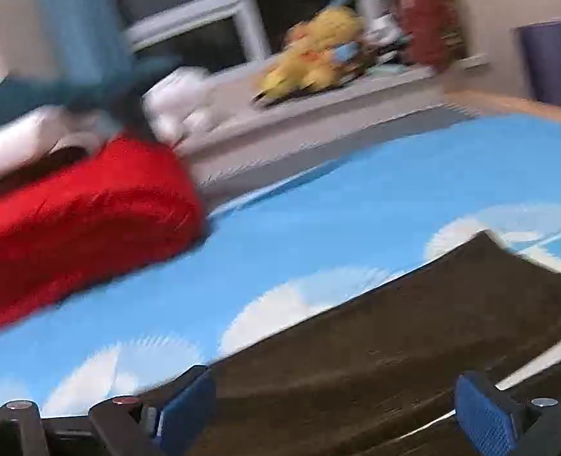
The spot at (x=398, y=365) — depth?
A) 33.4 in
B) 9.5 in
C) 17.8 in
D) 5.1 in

C

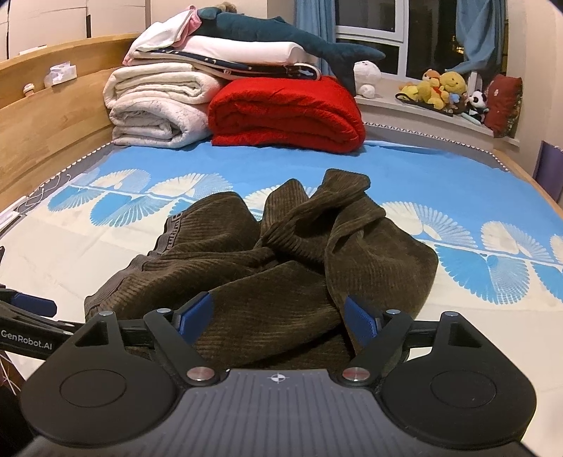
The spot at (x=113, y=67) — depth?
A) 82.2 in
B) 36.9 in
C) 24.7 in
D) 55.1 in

B

